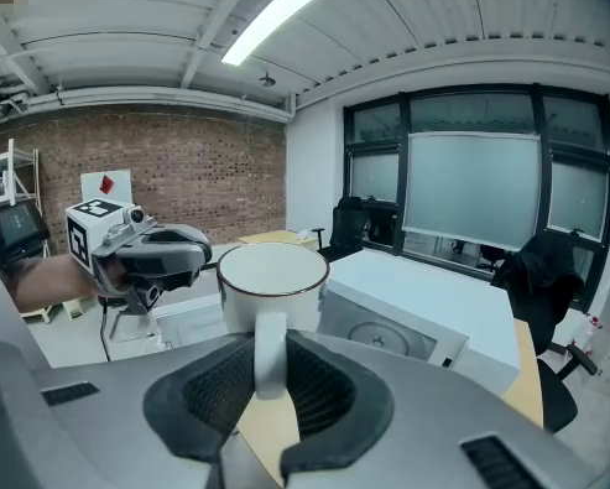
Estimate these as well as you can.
Which one is less deep in the scene, the point at x=244, y=185 or the point at x=360, y=287?

the point at x=360, y=287

Tell me how far into the scene the point at x=155, y=216 sits, measured from the camera. Use cm.

208 cm

The point at x=118, y=115 and the point at x=395, y=295: which of them is farther from the lens?

the point at x=118, y=115

Please tell me the depth of the point at x=415, y=276 as seen from the camera. Use cm.

47 cm

Depth estimate for the point at x=386, y=219, please. Use cm.

271 cm

